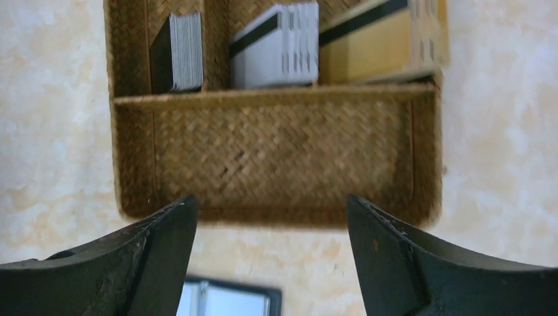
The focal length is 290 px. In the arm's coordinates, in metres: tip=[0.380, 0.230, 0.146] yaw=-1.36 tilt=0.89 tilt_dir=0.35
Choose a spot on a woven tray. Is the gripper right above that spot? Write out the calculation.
Woven tray: pixel (270, 151)
Spot straight below the gripper: (295, 182)
Gap right in the picture: about -0.024 m
Gap up in the picture: about 0.030 m
Picture right, in the arm's axes = (cos(yaw), sin(yaw)) = (cos(-1.36), sin(-1.36)) = (0.209, -0.978)
Picture up, in the arm's axes = (-sin(yaw), cos(yaw)) = (0.978, 0.209)
Move = gap right * picture right + gap up * picture up = -0.024 * (0.209, -0.978) + 0.030 * (0.978, 0.209) = (0.024, 0.030) m
New position = tip + move = (0.380, 0.230) + (0.024, 0.030) = (0.404, 0.260) m
Distance to move = sqrt(0.024^2 + 0.030^2) = 0.038 m
Lined up (within 0.02 m)? 0.038 >= 0.02, so no
